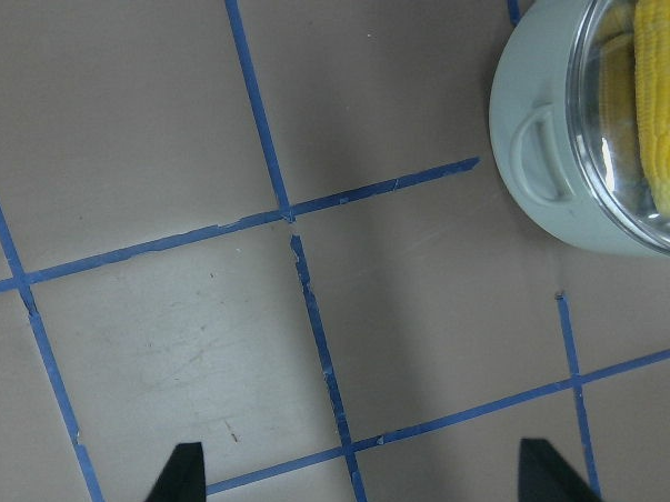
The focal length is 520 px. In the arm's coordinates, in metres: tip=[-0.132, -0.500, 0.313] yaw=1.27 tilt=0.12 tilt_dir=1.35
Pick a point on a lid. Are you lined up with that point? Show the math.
Lid: pixel (611, 99)
Going straight down, the gripper lands at: (294, 296)
Error right in the image ≈ 0.275 m
Error up in the image ≈ 0.168 m
Image right, in the arm's axes = (cos(yaw), sin(yaw)) = (cos(1.27), sin(1.27)) = (0.296, 0.955)
Image up, in the arm's axes = (-sin(yaw), cos(yaw)) = (-0.955, 0.296)
Move = error right × image right + error up × image up = 0.275 × (0.296, 0.955) + 0.168 × (-0.955, 0.296) = (-0.079, 0.312) m
Goal = tip + move = (-0.132, -0.500) + (-0.079, 0.312) = (-0.211, -0.188) m
Distance to move = √((-0.079)² + 0.312²) = 0.322 m
Lined up (within 0.02 m)? 0.322 ≥ 0.02, so no
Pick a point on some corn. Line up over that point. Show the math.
Corn: pixel (651, 106)
Going straight down, the gripper lands at: (294, 296)
Error right in the image ≈ 0.282 m
Error up in the image ≈ 0.154 m
Image right, in the arm's axes = (cos(yaw), sin(yaw)) = (cos(1.27), sin(1.27)) = (0.296, 0.955)
Image up, in the arm's axes = (-sin(yaw), cos(yaw)) = (-0.955, 0.296)
Move = error right × image right + error up × image up = 0.282 × (0.296, 0.955) + 0.154 × (-0.955, 0.296) = (-0.064, 0.315) m
Goal = tip + move = (-0.132, -0.500) + (-0.064, 0.315) = (-0.196, -0.185) m
Distance to move = √((-0.064)² + 0.315²) = 0.321 m
Already lined up (within 0.02 m)? 0.321 ≥ 0.02, so no
